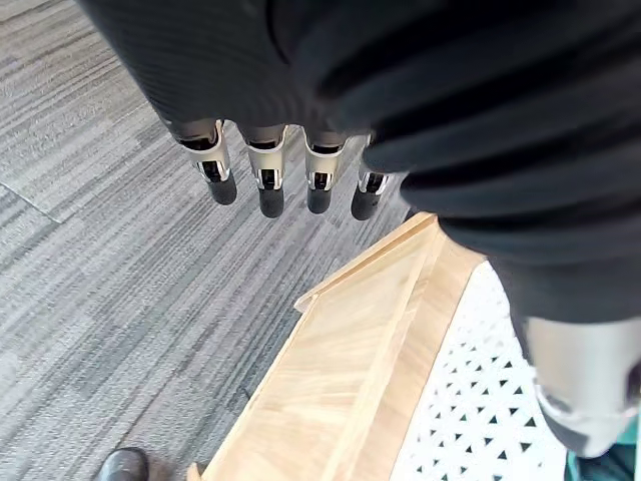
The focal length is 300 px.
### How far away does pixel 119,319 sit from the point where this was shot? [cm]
About 49.8 cm.

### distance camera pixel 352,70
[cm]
The camera is 5.3 cm from pixel 352,70.

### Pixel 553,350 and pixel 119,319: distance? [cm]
Around 58.4 cm.

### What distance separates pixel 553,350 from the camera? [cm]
About 8.0 cm.

